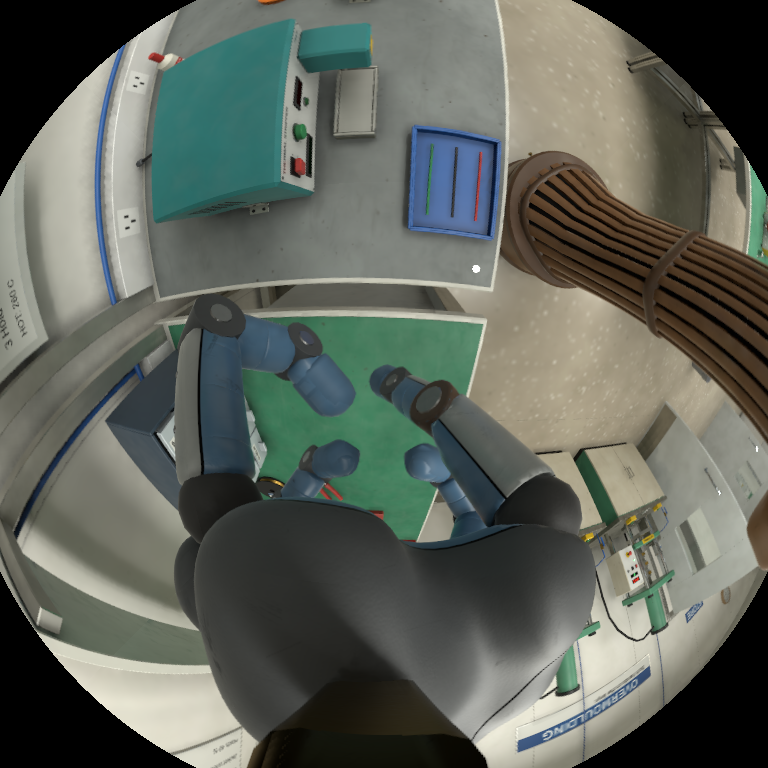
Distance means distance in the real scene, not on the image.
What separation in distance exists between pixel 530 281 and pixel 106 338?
161.5 centimetres

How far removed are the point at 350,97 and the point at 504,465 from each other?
0.464 meters

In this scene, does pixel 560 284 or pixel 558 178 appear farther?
pixel 560 284

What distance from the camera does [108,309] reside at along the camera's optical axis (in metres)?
0.269

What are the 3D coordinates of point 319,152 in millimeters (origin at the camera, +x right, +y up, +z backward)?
(-98, 352, -271)

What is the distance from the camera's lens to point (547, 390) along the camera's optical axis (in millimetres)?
1502

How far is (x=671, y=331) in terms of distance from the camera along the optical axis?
1.056 ft

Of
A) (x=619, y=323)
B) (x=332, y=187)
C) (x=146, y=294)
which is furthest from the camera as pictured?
(x=619, y=323)

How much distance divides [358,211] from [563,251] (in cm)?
72.9

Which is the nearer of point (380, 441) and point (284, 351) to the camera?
point (284, 351)

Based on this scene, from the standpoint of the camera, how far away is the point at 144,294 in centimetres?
36.1

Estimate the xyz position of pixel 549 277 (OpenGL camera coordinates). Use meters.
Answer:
(0.670, 0.431, -0.831)

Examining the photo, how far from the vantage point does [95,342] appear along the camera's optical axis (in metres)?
0.277

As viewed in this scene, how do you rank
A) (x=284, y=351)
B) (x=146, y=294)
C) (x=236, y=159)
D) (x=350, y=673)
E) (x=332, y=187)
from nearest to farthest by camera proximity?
(x=350, y=673), (x=284, y=351), (x=236, y=159), (x=332, y=187), (x=146, y=294)

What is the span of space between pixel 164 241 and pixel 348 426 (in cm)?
59.1

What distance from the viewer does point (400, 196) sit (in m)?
0.317

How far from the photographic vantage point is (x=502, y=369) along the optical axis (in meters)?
1.421

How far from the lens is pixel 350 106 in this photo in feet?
0.696

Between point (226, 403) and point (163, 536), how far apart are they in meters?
0.787

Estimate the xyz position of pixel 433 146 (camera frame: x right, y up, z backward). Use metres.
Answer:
(0.073, 0.349, -0.259)

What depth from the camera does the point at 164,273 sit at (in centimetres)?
36.7

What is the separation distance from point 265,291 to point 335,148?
86.5 cm

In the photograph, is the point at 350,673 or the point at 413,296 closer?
the point at 350,673
